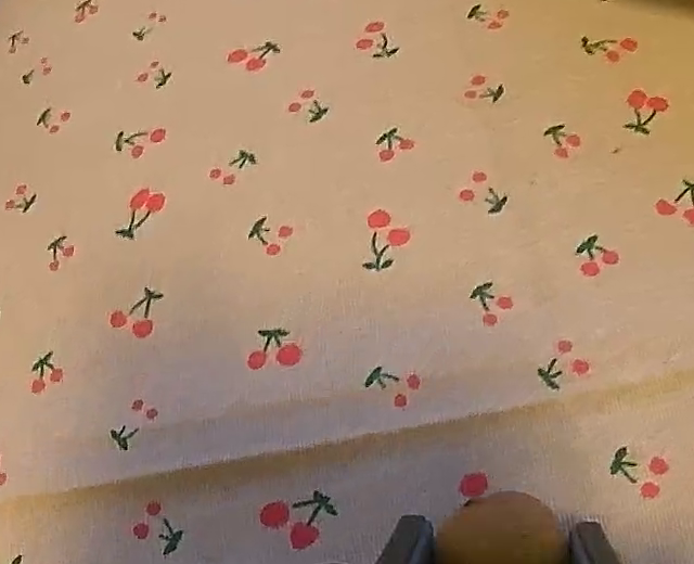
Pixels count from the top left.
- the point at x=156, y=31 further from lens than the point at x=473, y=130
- Yes
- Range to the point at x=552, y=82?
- 0.237 metres
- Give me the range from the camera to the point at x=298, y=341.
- 0.207 metres
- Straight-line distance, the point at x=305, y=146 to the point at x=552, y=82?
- 0.077 metres
